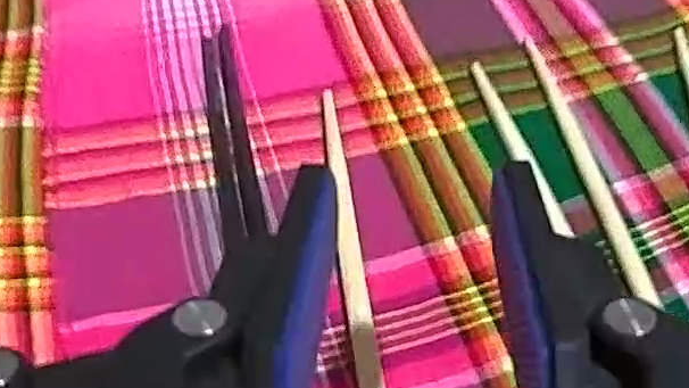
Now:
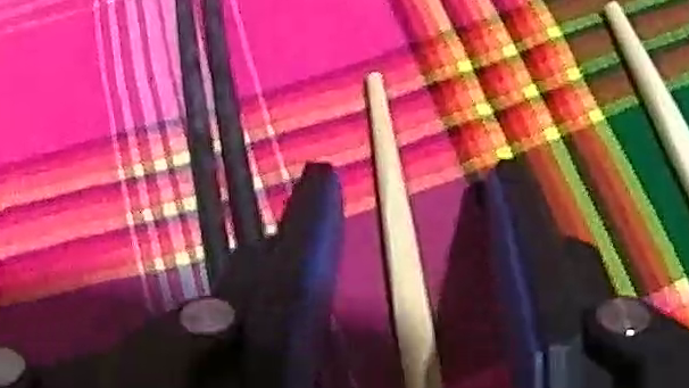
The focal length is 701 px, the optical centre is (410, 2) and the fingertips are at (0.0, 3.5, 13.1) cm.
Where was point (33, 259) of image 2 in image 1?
[98, 181]
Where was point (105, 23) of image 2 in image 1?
[153, 51]
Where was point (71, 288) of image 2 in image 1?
[125, 197]
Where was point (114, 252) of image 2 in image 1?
[157, 178]
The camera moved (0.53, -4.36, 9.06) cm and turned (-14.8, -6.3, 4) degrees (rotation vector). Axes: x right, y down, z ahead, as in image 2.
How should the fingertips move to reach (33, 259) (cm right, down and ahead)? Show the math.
Match in image 1: (98, 181)
Lens distortion: noticeable, but triangulation still works here
Corrected for the turn = (98, 181) rotated by (14.8, 6.3, -4) degrees = (201, 10)
Parallax in y = 10 - 259 = -249 px
Pixels from centre = 10 - 2 = 8 px
Depth = (focal length · move down - pixels from centre · move ahead) / parallax = (701 · (-4.36) - 8 · 9.06) / (-249) = (-3056.36 - 72.48) / (-249) = -3128.84 / (-249) = 12.6 cm
Right of the camera ≈ -8.0 cm
Down from the camera ≈ 5.5 cm
From the fingertips = (right, down, depth) - fingertips = (-8.0, 5.5, 12.6) - (0.0, 3.5, 13.1) = (-8.0, 2.0, -0.5) cm
If I closed now, would that point be between the fingertips? no
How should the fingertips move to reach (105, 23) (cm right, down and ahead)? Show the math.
Match in image 1: (153, 51)
Lens distortion: noticeable, but triangulation still works here
Corrected for the turn = (153, 51) rotated by (14.8, 6.3, -4) degrees = (233, -115)
Parallax in y = -115 - 23 = -138 px
Pixels from centre = -115 - 2 = -117 px
Depth = (focal length · move down - pixels from centre · move ahead) / parallax = (701 · (-4.36) - (-117) · 9.06) / (-138) = (-3056.36 - (-1060.02)) / (-138) = -1996.34 / (-138) = 14.5 cm
Right of the camera ≈ -6.8 cm
Down from the camera ≈ 0.4 cm
From the fingertips = (right, down, depth) - fingertips = (-6.8, 0.4, 14.5) - (0.0, 3.5, 13.1) = (-6.8, -3.1, 1.4) cm
If I closed now, would that point be between the fingertips? no
